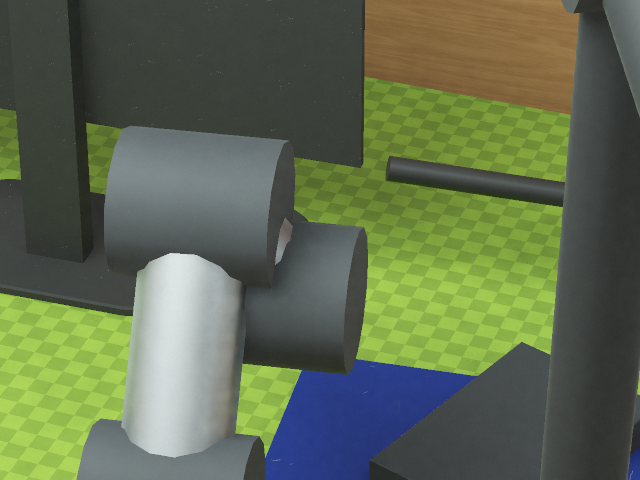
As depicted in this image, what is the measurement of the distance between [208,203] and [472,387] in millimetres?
479

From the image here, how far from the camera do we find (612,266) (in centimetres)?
148.9

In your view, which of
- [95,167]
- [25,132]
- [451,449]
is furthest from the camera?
[95,167]

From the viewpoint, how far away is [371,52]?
8.650 feet

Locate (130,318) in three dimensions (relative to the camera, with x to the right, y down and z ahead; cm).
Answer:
(-16.6, 6.9, 230.1)

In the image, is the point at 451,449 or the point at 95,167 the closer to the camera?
the point at 451,449

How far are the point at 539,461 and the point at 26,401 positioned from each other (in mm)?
439

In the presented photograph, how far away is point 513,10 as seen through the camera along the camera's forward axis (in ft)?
8.373

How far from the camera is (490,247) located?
7.856 feet

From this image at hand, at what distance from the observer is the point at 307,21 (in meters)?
2.178

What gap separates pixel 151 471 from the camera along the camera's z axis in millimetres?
1761

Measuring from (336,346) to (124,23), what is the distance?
541 mm

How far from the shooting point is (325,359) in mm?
1806

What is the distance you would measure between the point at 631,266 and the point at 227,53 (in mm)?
790

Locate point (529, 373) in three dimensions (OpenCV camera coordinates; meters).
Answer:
(0.174, 0.111, 2.180)

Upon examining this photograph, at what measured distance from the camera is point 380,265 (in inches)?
93.32

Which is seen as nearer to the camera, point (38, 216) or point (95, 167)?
point (38, 216)

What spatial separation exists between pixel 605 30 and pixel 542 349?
0.891m

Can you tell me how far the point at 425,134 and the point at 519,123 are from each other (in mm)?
95

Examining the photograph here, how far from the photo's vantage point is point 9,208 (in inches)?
95.73

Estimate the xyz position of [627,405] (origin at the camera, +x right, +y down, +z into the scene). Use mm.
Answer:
(184, 99, 1565)

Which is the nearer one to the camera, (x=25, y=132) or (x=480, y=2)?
(x=25, y=132)

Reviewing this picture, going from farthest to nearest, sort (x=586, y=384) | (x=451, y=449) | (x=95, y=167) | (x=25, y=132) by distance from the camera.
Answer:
1. (x=95, y=167)
2. (x=25, y=132)
3. (x=451, y=449)
4. (x=586, y=384)
